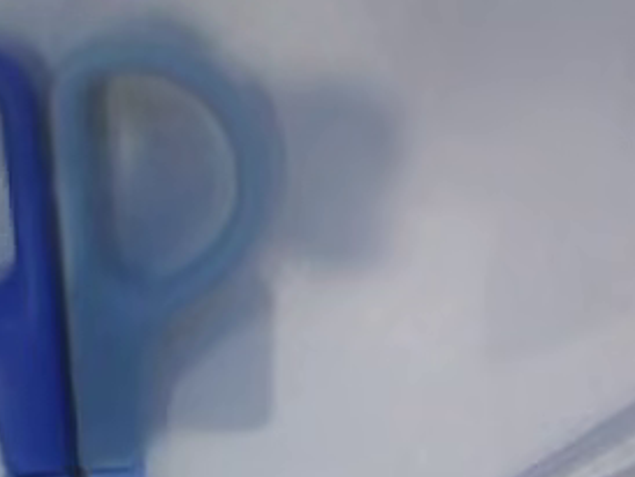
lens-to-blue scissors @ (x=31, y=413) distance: 5.5 in
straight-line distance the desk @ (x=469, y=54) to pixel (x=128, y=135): 1.7 in
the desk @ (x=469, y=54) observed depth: 5.8 in
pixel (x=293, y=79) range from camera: 5.7 in
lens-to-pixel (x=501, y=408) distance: 6.4 in
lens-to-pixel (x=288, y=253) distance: 5.9 in
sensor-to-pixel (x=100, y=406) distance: 5.6 in
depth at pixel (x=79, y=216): 5.4 in
